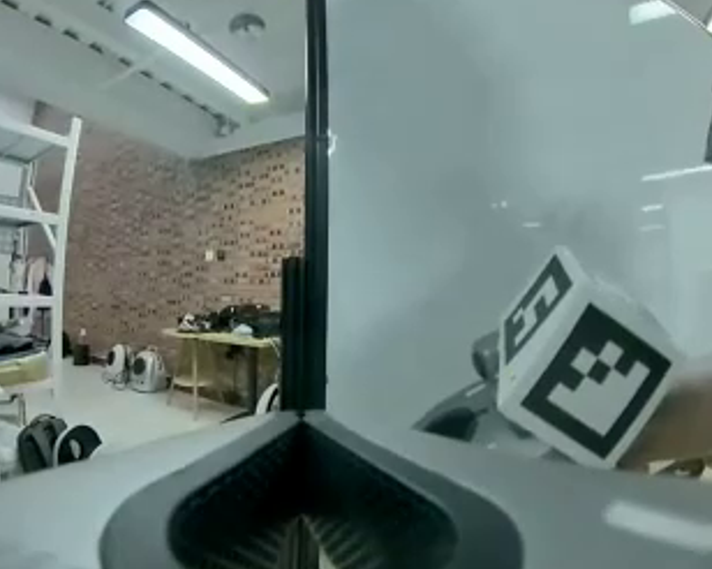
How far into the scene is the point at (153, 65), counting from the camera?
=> Roughly 202.3 cm
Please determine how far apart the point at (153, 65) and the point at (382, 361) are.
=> Roughly 284.9 cm
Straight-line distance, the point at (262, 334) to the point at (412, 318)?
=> Roughly 237.7 cm
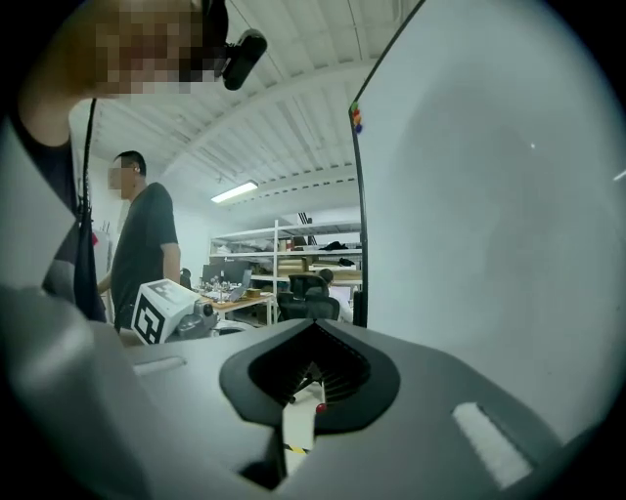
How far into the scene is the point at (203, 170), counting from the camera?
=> Roughly 213.5 cm
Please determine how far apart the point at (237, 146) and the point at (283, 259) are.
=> Roughly 190.3 cm
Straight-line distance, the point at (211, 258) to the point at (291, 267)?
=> Roughly 221.6 cm
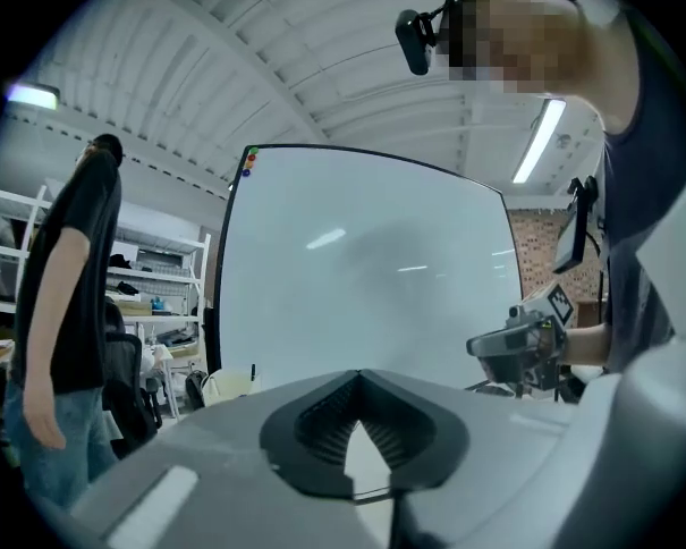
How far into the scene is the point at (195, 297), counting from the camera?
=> Roughly 392.5 cm
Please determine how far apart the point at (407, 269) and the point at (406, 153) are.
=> Roughly 197.8 cm
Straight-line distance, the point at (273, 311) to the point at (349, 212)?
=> Roughly 35.7 cm
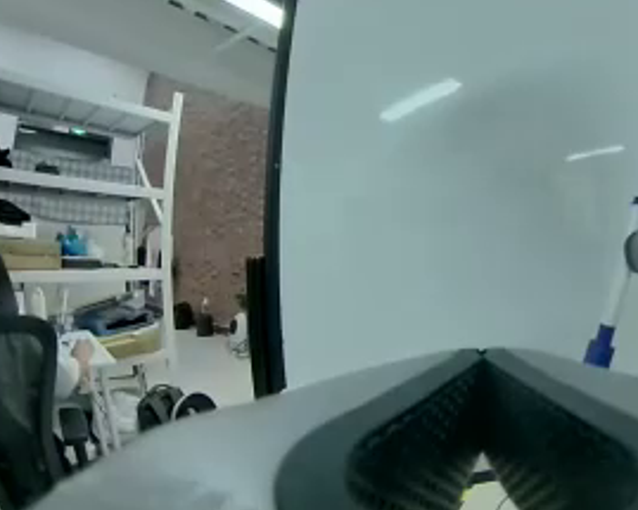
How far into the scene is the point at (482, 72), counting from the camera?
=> Roughly 40.9 cm
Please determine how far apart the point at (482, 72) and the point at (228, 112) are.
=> Roughly 455.7 cm
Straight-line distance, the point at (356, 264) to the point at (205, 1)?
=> Roughly 252.5 cm
